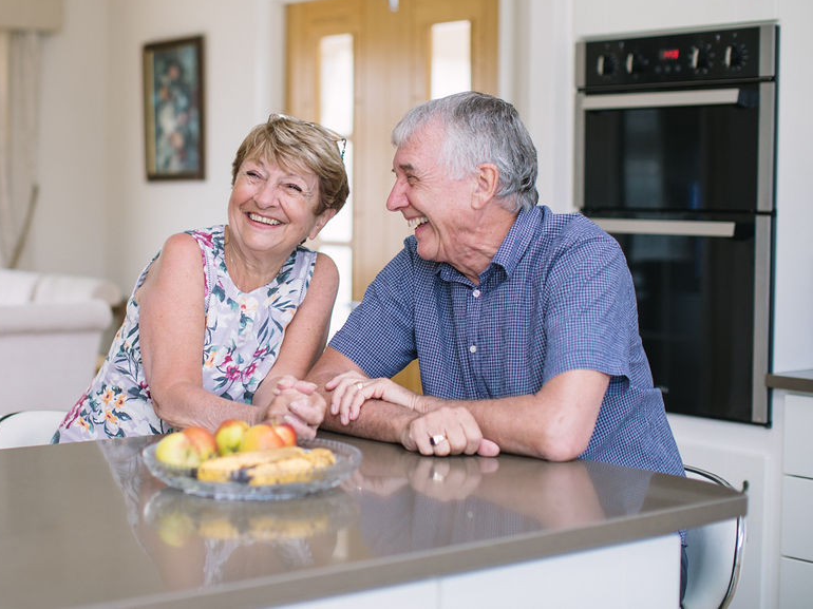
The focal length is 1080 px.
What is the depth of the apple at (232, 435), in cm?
135.7
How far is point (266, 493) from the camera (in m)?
1.250
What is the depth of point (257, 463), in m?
1.242
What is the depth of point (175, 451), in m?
1.277
